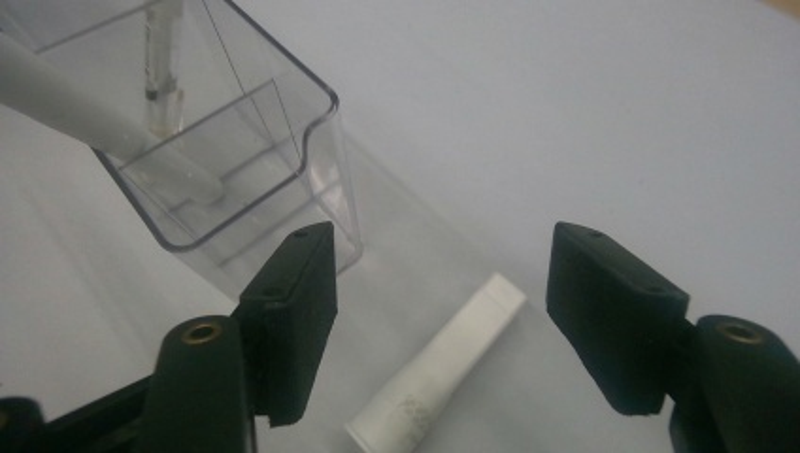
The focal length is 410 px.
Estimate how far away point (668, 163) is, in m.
0.231
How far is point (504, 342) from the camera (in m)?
0.185
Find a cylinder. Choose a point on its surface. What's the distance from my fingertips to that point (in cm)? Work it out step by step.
Where the fingertips would meet: at (432, 250), depth ≈ 11.2 cm
Cylinder: at (438, 372), depth ≈ 15.7 cm
Ahead = object depth - fingertip depth = 15.7 - 11.2 = 4.5 cm
Right of the fingertips ≈ 0.6 cm
Down from the fingertips ≈ 5.0 cm
Straight-line distance = √(ahead² + right² + down²) = √(4.5² + 0.6² + 5.0²) = 6.8 cm
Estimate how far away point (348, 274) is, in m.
0.199
